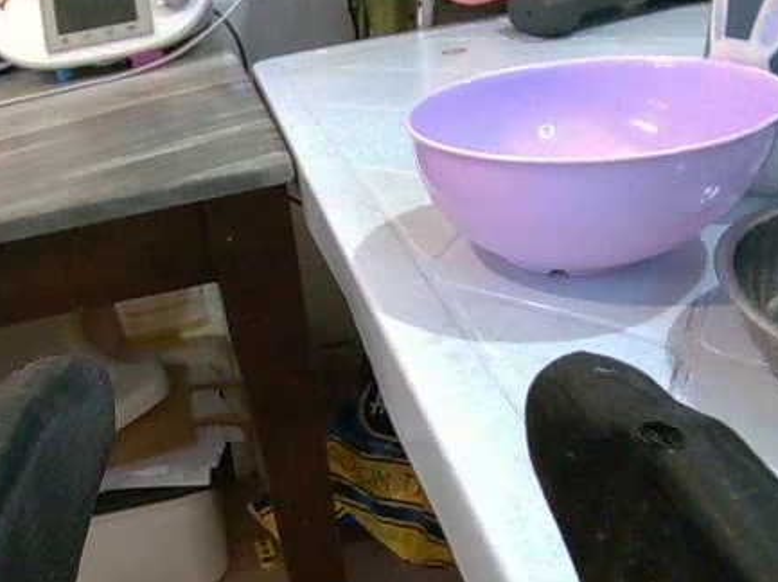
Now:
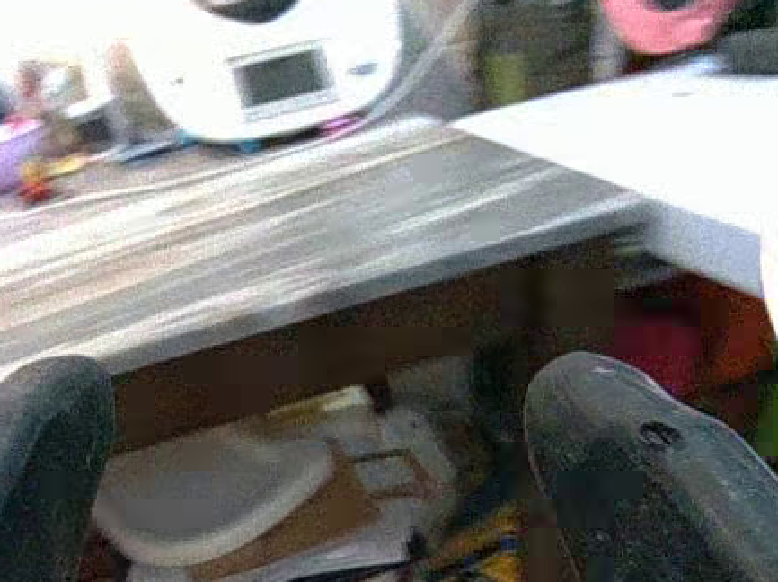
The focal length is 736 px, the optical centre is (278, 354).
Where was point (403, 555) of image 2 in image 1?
[209, 479]
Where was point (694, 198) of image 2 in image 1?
[314, 164]
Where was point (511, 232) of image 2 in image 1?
[145, 185]
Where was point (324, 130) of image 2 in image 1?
[133, 63]
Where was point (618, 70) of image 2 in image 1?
[431, 20]
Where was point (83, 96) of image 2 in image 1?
out of view
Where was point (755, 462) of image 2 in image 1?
on the gripper
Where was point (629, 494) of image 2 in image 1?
on the gripper
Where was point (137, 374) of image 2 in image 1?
out of view
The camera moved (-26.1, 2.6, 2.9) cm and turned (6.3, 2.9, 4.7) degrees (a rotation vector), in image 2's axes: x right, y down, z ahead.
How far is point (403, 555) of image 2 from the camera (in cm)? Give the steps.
Same point in image 1: (209, 479)
Lens distortion: small
Corrected for the turn = (209, 479) rotated by (-6.3, -2.9, -4.7) degrees = (183, 572)
Disparity in x = 183 - 403 = -220 px
Pixels from centre = 183 - 278 = -95 px
Depth = (focal length · move right - pixels from centre · move ahead) / disparity = (736 · (-26.1) - (-95) · 2.9) / (-220) = (-19209.6 - (-275.5)) / (-220) = -18934.1 / (-220) = 86.1 cm
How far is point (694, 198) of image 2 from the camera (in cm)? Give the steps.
Same point in image 1: (314, 164)
Lens distortion: small
Corrected for the turn = (314, 164) rotated by (-6.3, -2.9, -4.7) degrees = (264, 248)
Disparity in x = 264 - 694 = -430 px
Pixels from centre = 264 - 278 = -14 px
Depth = (focal length · move right - pixels from centre · move ahead) / disparity = (736 · (-26.1) - (-14) · 2.9) / (-430) = (-19209.6 - (-40.6)) / (-430) = -19169 / (-430) = 44.6 cm
